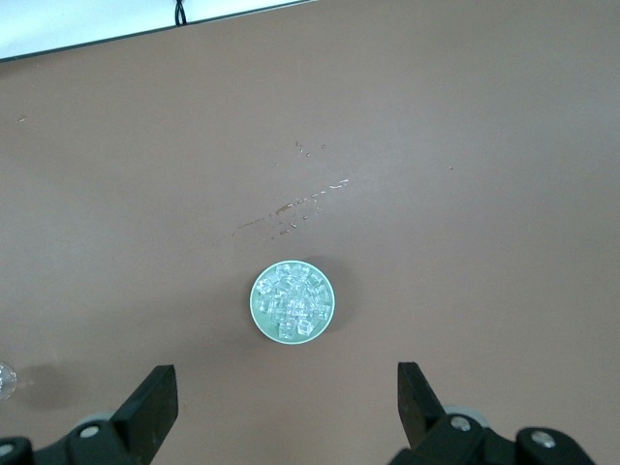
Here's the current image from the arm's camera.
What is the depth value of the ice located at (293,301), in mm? Maybe 615 mm.
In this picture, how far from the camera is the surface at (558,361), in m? About 0.652 m.
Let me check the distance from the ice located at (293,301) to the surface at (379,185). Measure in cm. Straight line: 24.4 cm.
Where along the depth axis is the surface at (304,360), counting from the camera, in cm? Its depth is about 65.0 cm.
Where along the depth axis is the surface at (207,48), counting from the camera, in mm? It's roughly 632 mm from the lens.
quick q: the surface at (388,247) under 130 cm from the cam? yep
